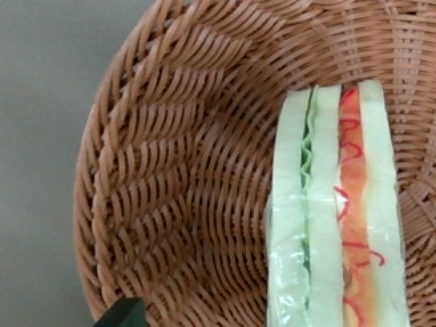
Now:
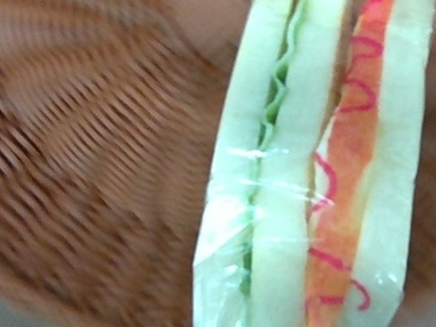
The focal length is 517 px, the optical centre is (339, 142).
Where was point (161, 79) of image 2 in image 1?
hidden
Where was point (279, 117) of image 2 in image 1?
moved
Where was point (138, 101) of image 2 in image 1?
hidden
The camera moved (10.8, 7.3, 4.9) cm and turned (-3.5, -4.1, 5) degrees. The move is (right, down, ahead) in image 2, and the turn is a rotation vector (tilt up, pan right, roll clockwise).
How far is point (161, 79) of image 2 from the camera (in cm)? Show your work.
Match in image 1: hidden, so can't triangulate
Depth by eye ≈ 22.8 cm
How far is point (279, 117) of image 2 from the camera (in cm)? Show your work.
Match in image 1: it moved, so can't triangulate
Depth by eye ≈ 11.6 cm
